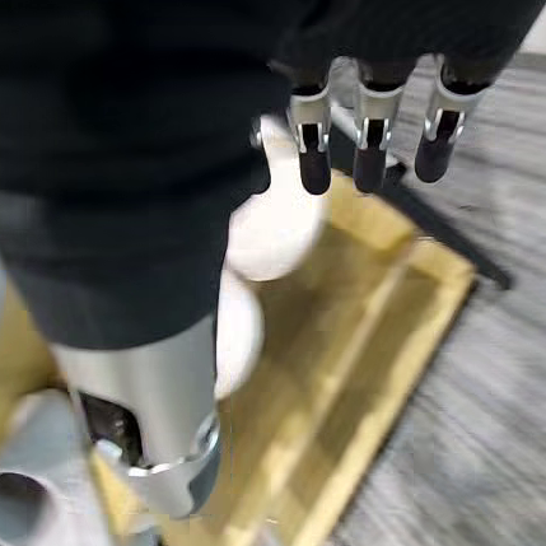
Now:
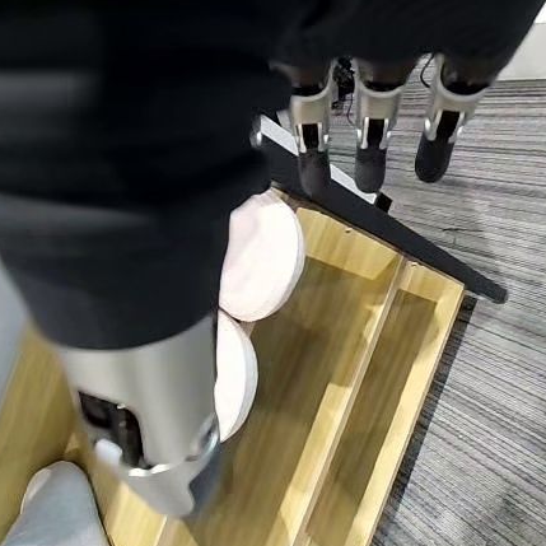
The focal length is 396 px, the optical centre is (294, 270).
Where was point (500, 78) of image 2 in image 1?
[545, 54]
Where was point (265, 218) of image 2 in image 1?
[283, 170]
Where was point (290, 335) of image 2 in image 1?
[292, 296]
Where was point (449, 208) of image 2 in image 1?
[469, 184]
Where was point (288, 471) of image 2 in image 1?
[274, 427]
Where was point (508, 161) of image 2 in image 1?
[539, 144]
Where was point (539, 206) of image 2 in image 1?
out of view
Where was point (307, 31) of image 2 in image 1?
on the gripper
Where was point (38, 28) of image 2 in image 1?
on the gripper
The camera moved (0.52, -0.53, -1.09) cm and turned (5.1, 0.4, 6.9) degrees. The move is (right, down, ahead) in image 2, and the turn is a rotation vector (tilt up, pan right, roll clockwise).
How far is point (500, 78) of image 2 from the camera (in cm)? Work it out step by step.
In image 1: (545, 54)
Lens distortion: small
Without the rotation = (545, 54) rotated by (-5.1, -0.4, -6.9) degrees = (506, 72)
Shift in x = 506 - 500 = 6 px, too small to triangulate
Depth by eye ~ 69.3 cm
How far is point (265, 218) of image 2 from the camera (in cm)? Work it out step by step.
In image 1: (283, 170)
Lens distortion: small
Without the rotation = (283, 170) rotated by (-5.1, -0.4, -6.9) degrees = (271, 209)
Shift in y = 209 - 218 = -9 px, too small to triangulate
Depth by eye ~ 29.3 cm
